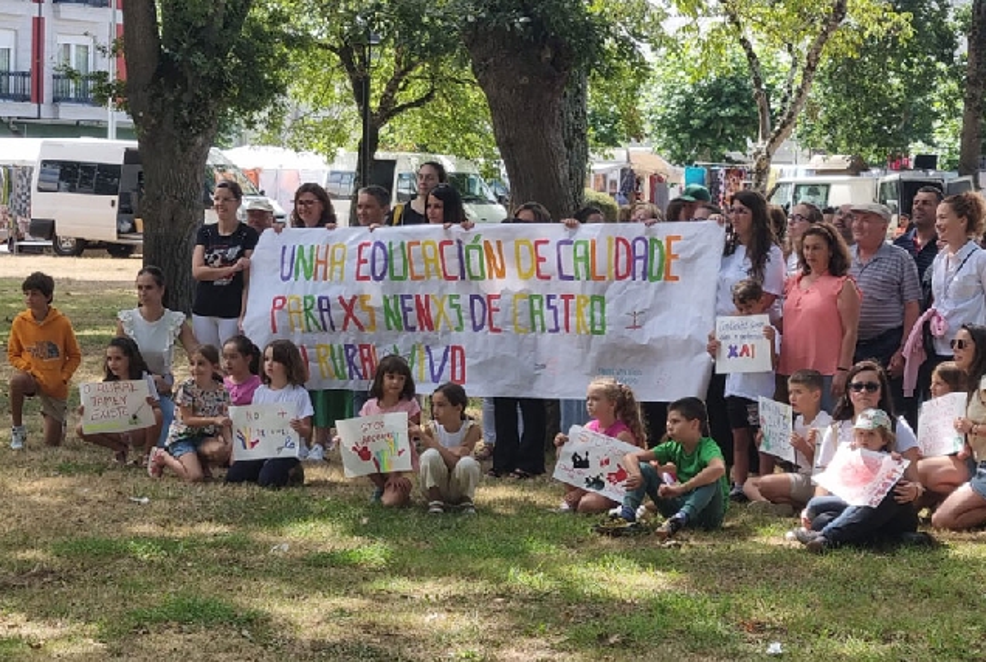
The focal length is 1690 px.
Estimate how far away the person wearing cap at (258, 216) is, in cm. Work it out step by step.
Edge pixels: (259, 198), (259, 234)
True size ≈ 24.3 cm
Apparent size = 234 - 198 = 36 px
Depth = focal length · true size / apparent size = 1690 · 24.3 / 36 = 1140.8 cm
